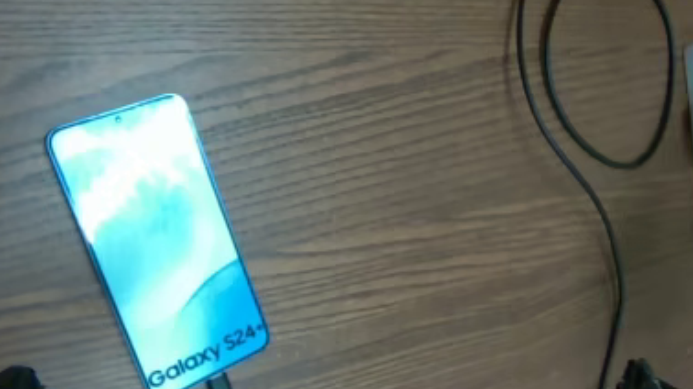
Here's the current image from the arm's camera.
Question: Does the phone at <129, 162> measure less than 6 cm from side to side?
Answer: no

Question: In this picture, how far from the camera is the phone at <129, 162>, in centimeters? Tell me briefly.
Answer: From where the picture was taken, the phone at <129, 162> is about 31.9 cm away.

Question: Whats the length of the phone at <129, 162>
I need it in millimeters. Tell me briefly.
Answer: The overall length of the phone at <129, 162> works out to 156 mm.

